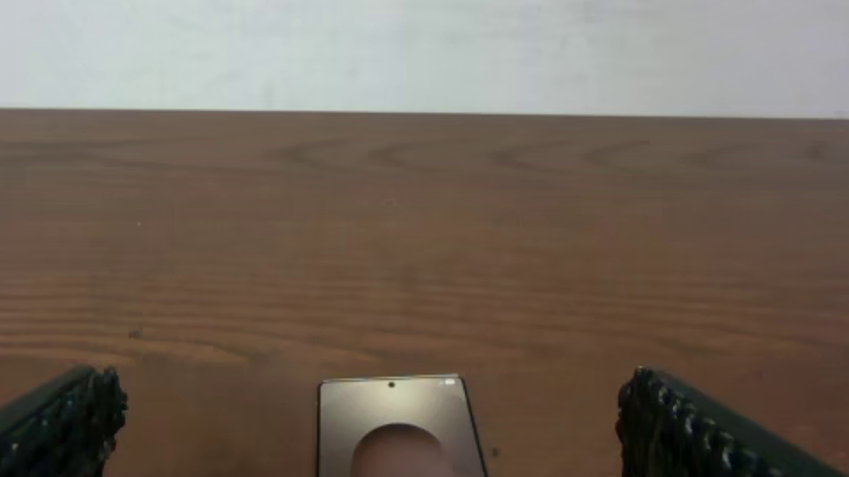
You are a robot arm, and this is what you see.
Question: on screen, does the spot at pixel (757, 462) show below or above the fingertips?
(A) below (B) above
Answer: A

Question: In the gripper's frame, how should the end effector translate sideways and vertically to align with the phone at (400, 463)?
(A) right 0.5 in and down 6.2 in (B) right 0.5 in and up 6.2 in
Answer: A

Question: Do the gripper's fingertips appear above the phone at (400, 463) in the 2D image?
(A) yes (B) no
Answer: A

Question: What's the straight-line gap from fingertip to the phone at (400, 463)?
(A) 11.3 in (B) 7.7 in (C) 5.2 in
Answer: B

